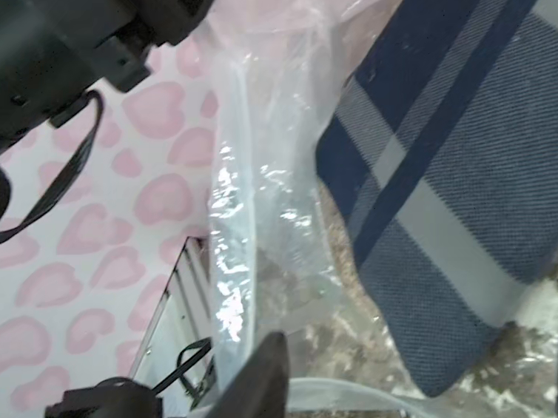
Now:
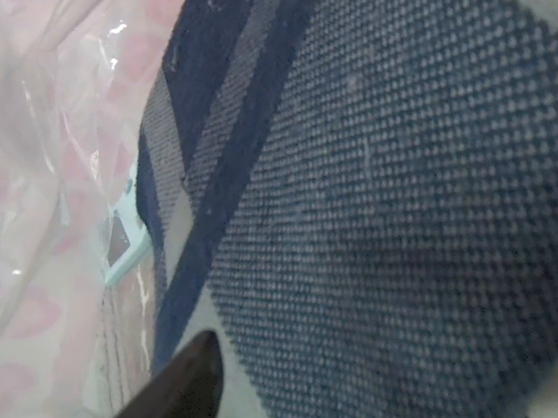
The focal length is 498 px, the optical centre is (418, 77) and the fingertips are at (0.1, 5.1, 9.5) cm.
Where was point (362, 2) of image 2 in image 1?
[527, 54]
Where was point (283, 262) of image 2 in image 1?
[478, 159]
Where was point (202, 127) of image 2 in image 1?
[408, 108]
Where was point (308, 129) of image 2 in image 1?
[496, 102]
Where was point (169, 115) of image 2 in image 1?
[369, 105]
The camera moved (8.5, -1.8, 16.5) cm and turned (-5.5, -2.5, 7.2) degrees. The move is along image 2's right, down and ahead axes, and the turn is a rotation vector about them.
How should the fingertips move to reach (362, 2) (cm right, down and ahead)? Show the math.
Match in image 1: (527, 54)
Lens distortion: small
Without the rotation = (527, 54) rotated by (5.5, 2.5, -7.2) degrees = (544, -10)
Parallax in x = 544 − 362 = 182 px
Pixels from centre = 544 − 418 = 126 px
Depth = (focal length × move right − pixels from centre × move ahead) / parallax = (498 × 8.5 − 126 × 16.5) / 182 = (4233 − 2079) / 182 = 2154 / 182 = 11.8 cm
Right of the camera ≈ -1.3 cm
Down from the camera ≈ -1.6 cm
From the fingertips = (right, down, depth) − fingertips = (-1.3, -1.6, 11.8) − (0.1, 5.1, 9.5) = (-1.4, -6.7, 2.3) cm
Is that point where the fingertips would close? no
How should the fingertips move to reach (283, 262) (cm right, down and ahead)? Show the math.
Match in image 1: (478, 159)
Lens distortion: small
Without the rotation = (478, 159) rotated by (5.5, 2.5, -7.2) degrees = (506, 102)
Parallax in x = 506 − 283 = 223 px
Pixels from centre = 506 − 418 = 88 px
Depth = (focal length × move right − pixels from centre × move ahead) / parallax = (498 × 8.5 − 88 × 16.5) / 223 = (4233 − 1452) / 223 = 2781 / 223 = 12.5 cm
Right of the camera ≈ -3.4 cm
Down from the camera ≈ 4.3 cm
From the fingertips = (right, down, depth) − fingertips = (-3.4, 4.3, 12.5) − (0.1, 5.1, 9.5) = (-3.5, -0.8, 3.0) cm
Is that point where the fingertips would close? no
